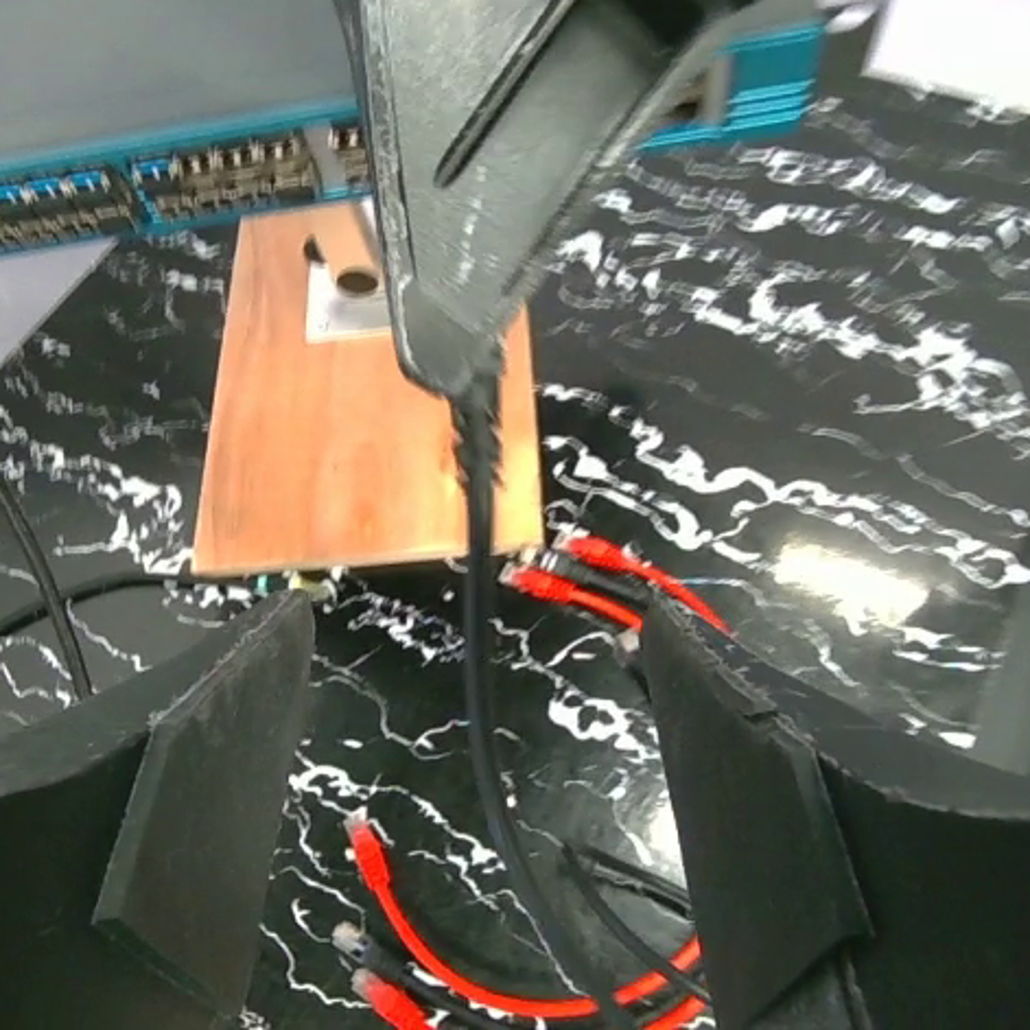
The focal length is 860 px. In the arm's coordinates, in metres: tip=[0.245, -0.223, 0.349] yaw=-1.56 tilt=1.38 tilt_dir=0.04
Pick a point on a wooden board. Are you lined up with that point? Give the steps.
Wooden board: pixel (326, 466)
Where the gripper would land if it went straight down: (571, 863)
Offset right in the picture ≈ -0.148 m
Offset up in the picture ≈ 0.241 m
Picture right, in the arm's axes = (cos(yaw), sin(yaw)) = (cos(-1.56), sin(-1.56)) = (0.011, -1.000)
Picture up, in the arm's axes = (-sin(yaw), cos(yaw)) = (1.000, 0.011)
Move = offset right * picture right + offset up * picture up = -0.148 * (0.011, -1.000) + 0.241 * (1.000, 0.011) = (0.239, 0.151) m
Target = tip + move = (0.245, -0.223) + (0.239, 0.151) = (0.484, -0.072) m
Distance to move = sqrt(0.239^2 + 0.151^2) = 0.283 m
Lined up (within 0.02 m)? 0.283 >= 0.02, so no
